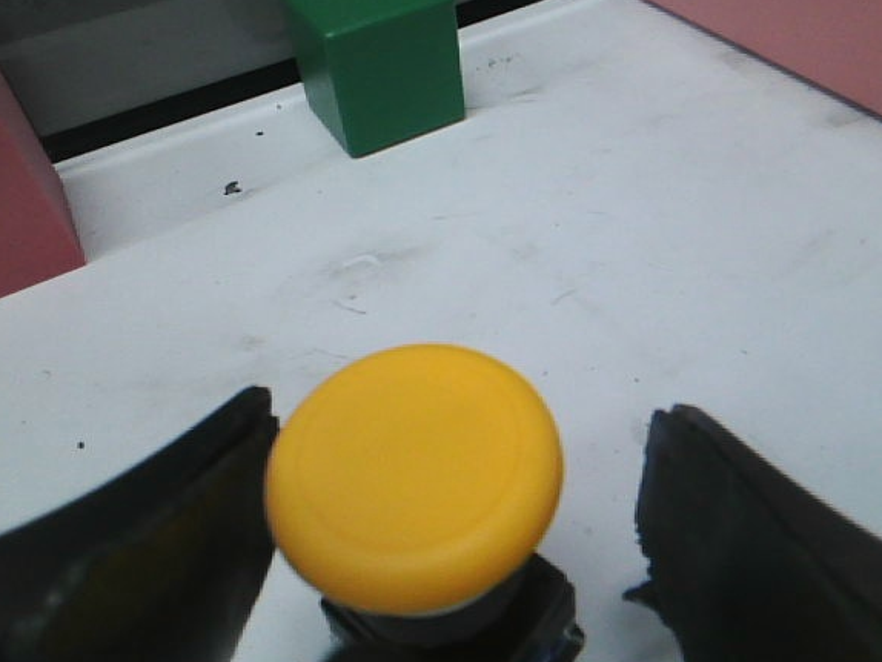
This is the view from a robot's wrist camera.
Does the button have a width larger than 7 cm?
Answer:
No
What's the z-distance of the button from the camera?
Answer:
9.2 cm
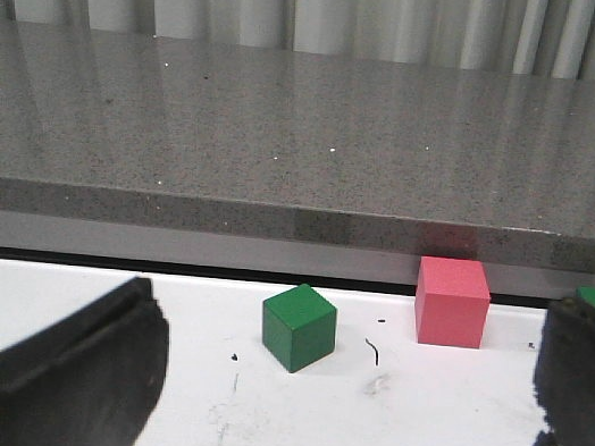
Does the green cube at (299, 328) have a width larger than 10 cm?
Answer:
No
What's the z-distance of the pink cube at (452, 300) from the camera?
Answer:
50.2 cm
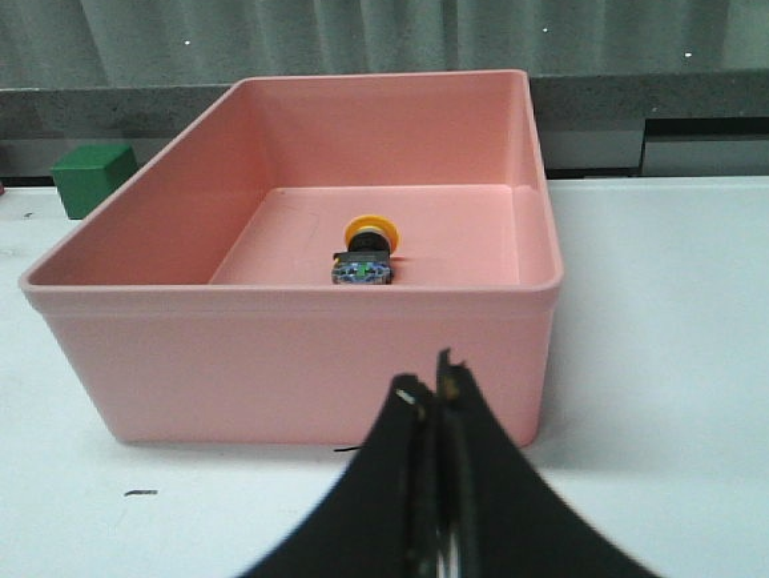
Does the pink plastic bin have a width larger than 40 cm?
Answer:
No
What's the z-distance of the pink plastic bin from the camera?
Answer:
27.7 cm
